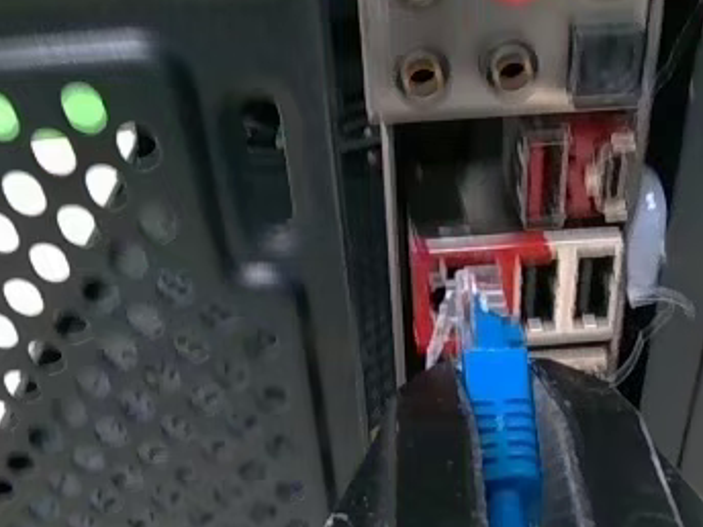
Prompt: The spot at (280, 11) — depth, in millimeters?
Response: 109 millimeters

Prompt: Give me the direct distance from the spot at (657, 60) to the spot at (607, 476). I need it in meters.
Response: 0.074 meters

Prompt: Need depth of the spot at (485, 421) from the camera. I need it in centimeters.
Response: 8.4 centimeters

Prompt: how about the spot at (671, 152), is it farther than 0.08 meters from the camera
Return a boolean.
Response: true

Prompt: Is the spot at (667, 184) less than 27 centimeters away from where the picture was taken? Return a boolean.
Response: true

